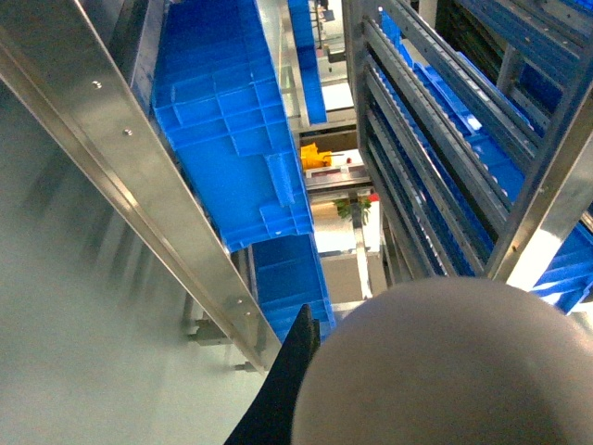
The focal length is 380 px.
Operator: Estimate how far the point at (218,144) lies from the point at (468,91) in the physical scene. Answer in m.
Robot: roughly 0.459 metres
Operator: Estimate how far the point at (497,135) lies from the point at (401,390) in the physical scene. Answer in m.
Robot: roughly 0.662 metres
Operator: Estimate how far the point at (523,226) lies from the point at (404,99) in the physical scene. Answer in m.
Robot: roughly 0.653 metres
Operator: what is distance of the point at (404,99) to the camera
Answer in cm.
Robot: 108.8 centimetres, roughly.
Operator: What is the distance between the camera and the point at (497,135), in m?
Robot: It's roughly 0.624 metres from the lens.
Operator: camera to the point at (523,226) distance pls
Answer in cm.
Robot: 55.7 centimetres, roughly.
